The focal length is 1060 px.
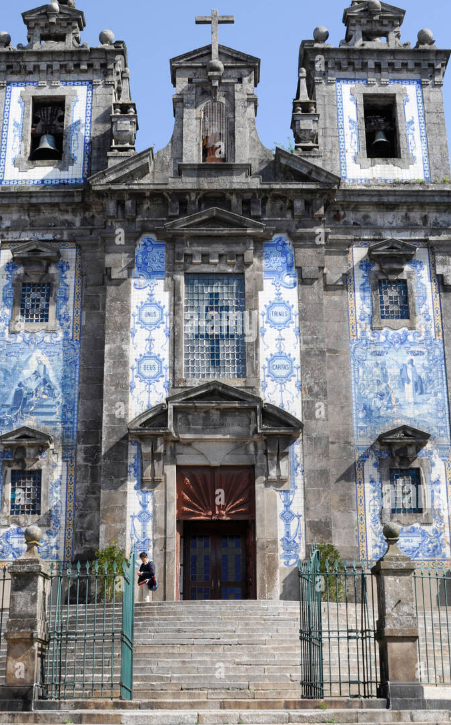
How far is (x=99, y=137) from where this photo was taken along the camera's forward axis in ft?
87.3

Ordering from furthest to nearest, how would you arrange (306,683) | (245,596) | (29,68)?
(29,68) > (245,596) > (306,683)

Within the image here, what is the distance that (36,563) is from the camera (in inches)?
630

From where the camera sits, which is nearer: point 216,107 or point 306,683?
point 306,683

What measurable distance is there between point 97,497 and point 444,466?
7802 millimetres

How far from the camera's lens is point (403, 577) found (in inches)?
619

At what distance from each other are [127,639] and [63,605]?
6.19m

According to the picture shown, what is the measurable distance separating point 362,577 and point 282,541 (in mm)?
6318

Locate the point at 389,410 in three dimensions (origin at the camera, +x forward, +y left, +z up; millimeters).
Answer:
(24291, -3748, -1107)

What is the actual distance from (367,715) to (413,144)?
1676cm

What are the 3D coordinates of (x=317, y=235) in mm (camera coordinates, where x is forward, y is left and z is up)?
(24896, -2155, 2970)

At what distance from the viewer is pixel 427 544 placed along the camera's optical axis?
2333cm

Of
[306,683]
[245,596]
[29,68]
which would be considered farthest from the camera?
[29,68]

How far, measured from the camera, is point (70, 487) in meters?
23.5

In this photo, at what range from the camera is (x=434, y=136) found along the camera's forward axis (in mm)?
26922

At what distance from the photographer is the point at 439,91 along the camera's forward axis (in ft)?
90.0

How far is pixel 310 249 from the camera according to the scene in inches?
978

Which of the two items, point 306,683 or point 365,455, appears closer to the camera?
point 306,683

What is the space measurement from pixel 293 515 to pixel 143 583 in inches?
141

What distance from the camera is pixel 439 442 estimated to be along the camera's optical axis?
24.1m

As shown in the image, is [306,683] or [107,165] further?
[107,165]

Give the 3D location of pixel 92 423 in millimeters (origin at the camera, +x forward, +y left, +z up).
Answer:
(23903, 3001, -1376)

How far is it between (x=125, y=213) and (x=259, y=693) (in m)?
12.5
